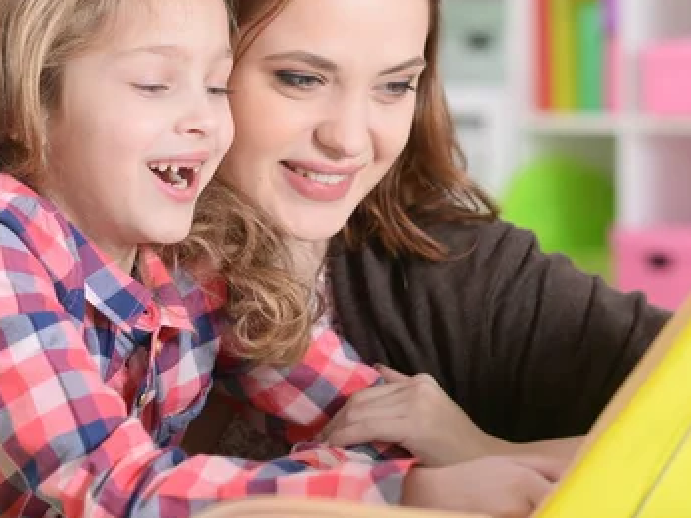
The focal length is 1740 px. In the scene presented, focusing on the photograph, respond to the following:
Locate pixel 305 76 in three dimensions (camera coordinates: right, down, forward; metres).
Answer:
(-0.03, -0.15, 1.42)

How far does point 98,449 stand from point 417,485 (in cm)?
19

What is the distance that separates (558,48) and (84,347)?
2.74m

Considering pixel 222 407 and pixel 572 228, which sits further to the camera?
pixel 572 228

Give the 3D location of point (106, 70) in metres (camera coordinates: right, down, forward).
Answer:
(-0.17, -0.13, 1.23)

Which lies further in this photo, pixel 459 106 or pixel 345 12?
pixel 459 106

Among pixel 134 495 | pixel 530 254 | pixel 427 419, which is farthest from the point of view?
pixel 530 254

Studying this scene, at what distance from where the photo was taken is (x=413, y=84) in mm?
1475

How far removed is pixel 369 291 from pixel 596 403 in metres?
0.22

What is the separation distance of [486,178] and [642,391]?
294cm

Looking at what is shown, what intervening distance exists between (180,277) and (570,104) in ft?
8.00

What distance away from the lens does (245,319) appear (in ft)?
4.37

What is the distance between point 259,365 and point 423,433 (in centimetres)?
16

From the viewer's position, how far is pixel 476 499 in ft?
3.32

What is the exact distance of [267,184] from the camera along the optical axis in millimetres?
1451

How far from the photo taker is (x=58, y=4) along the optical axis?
1.21 m

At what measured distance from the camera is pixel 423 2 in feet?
4.83

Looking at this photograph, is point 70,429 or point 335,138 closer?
point 70,429

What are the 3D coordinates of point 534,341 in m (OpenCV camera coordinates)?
(0.16, 0.07, 1.51)

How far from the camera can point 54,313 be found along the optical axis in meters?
1.07

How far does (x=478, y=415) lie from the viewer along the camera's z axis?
1542 millimetres

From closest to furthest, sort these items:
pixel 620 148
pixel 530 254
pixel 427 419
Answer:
pixel 427 419 < pixel 530 254 < pixel 620 148

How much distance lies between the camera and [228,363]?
1.40 metres
